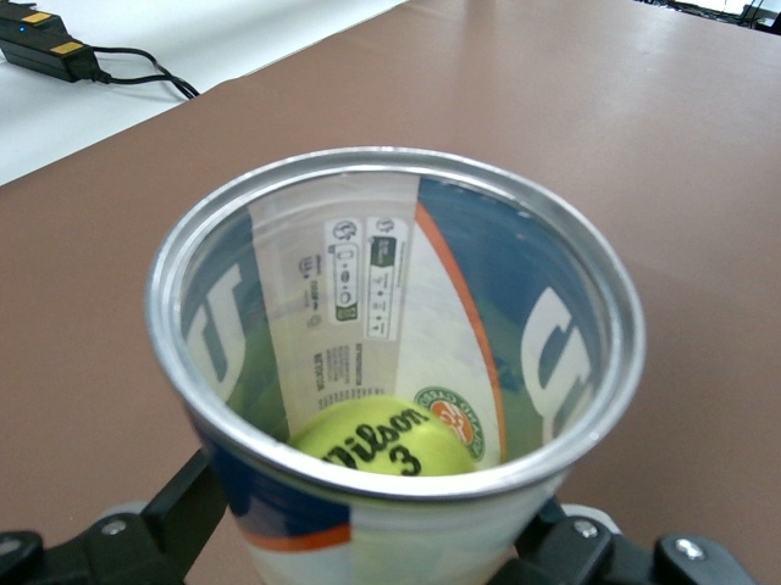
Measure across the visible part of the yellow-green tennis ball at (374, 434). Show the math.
True span ≈ 6.3 cm
Opposite edges: (297, 432), (458, 437)
Apparent span = sqrt((458 - 297)^2 + (437 - 432)^2) = 161 px
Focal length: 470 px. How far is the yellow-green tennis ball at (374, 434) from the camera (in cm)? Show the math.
Depth = focal length * true span / apparent span = 470 * 6.3 / 161 = 18.4 cm
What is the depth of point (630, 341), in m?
0.11
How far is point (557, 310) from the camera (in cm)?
13.4
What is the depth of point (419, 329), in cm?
17.1
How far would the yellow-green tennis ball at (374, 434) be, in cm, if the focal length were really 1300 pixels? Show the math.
Depth = focal length * true span / apparent span = 1300 * 6.3 / 161 = 50.9 cm
